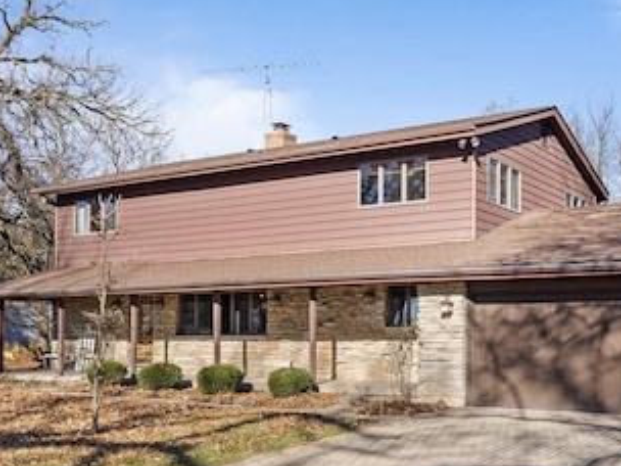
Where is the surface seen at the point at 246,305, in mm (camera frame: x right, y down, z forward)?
(-1560, 1811, 19745)

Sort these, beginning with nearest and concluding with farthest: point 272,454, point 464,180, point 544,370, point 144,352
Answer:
1. point 272,454
2. point 544,370
3. point 464,180
4. point 144,352

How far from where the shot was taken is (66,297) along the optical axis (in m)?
22.3

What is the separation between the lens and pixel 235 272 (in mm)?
18276

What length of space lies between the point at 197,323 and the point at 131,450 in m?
10.4

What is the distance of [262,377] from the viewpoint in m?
18.9

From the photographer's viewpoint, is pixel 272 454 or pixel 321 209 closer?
pixel 272 454

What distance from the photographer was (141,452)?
10.3 metres

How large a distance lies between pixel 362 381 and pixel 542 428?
5.96 metres

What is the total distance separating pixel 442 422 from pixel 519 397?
7.43ft

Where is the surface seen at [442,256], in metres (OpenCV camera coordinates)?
(2.62, 0.47, 15.56)

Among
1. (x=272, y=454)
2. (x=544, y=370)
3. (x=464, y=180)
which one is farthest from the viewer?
(x=464, y=180)

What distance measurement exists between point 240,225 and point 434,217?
5.51 m

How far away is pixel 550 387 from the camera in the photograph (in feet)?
46.3

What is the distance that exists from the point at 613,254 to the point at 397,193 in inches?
230

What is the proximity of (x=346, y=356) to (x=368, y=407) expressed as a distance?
3.47 meters

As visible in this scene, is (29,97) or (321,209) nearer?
(321,209)

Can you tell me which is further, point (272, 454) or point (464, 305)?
point (464, 305)

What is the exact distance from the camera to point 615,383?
13315 mm

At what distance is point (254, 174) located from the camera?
20149mm

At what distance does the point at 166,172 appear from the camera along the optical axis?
21498 millimetres

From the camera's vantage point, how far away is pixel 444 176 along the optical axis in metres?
17.0

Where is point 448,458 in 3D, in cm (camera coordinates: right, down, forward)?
(177, 290, 987)
